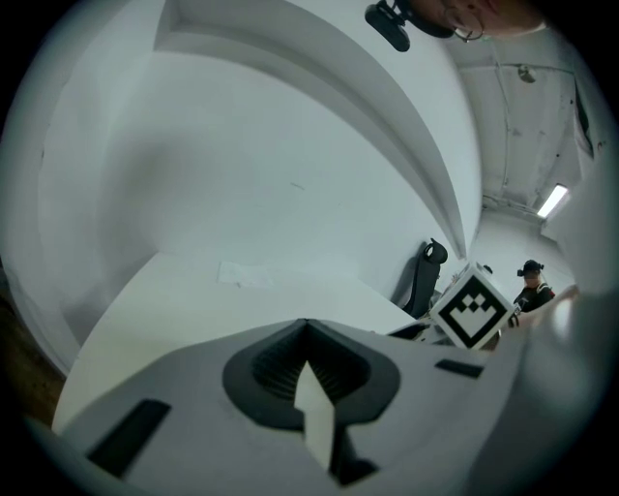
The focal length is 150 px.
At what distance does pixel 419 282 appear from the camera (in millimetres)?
866

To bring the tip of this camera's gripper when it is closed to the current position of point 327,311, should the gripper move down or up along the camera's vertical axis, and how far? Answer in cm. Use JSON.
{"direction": "down", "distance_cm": 10.8}

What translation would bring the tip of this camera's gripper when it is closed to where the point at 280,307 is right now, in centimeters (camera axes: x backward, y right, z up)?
(-19.6, -7.3, -7.9)

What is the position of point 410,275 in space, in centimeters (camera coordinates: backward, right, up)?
(-105.9, 83.8, -23.1)

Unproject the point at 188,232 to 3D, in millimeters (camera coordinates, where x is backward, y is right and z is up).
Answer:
(-312, -313, 38)

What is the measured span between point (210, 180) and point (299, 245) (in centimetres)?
31.8

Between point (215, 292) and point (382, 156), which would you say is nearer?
point (215, 292)

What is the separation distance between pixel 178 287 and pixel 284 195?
1.130ft

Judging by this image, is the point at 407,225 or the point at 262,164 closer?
the point at 262,164

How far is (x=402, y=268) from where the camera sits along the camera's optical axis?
3.050 ft

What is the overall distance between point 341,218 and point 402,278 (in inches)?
32.69

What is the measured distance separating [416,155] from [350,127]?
1.496 feet

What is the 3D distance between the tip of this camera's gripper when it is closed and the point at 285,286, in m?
0.299

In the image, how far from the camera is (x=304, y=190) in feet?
1.382

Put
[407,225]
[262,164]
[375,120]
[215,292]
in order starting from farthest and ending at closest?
[407,225]
[375,120]
[262,164]
[215,292]

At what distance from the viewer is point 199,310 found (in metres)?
0.210

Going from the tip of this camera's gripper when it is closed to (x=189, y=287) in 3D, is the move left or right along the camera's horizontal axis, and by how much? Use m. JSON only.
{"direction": "left", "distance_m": 0.255}

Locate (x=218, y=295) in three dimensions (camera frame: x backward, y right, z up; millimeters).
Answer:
(-262, -187, -98)

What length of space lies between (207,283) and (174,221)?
0.184 m

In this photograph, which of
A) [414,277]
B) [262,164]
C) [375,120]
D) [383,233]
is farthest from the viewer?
[414,277]

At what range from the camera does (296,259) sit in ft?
1.614

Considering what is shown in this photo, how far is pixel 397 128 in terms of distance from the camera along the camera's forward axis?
1.536 ft

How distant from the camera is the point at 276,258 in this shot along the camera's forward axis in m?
0.455

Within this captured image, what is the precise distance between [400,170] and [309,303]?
72.0 centimetres

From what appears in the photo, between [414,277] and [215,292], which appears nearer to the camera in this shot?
[215,292]

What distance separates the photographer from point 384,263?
77.6 centimetres

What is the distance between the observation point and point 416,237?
881mm
